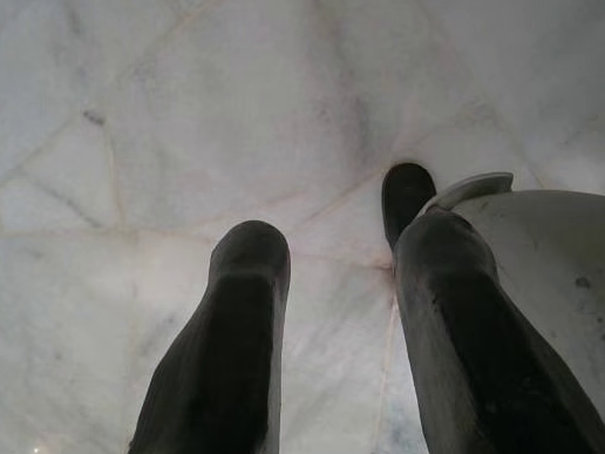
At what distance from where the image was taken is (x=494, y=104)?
22.53 inches

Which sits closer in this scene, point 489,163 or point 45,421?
point 489,163

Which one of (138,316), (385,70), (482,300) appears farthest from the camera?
(138,316)

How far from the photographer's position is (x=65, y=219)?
65.1 centimetres

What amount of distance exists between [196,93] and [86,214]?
22.3 centimetres

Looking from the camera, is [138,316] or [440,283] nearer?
[440,283]

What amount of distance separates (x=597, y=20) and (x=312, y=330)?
19.76 inches

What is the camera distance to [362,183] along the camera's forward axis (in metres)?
0.583

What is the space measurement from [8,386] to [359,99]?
0.644m

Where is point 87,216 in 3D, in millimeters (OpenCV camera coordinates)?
(-289, -14, 644)

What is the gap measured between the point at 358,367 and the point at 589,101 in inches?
16.82

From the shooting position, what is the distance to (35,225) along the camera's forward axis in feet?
2.164

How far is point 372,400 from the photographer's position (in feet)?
2.040

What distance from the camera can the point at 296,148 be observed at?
58.9 centimetres

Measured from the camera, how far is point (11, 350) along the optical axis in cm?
69.4

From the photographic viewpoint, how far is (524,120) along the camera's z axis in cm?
56.7

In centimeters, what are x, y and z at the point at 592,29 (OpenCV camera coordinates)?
(33.7, -22.9, 54.5)
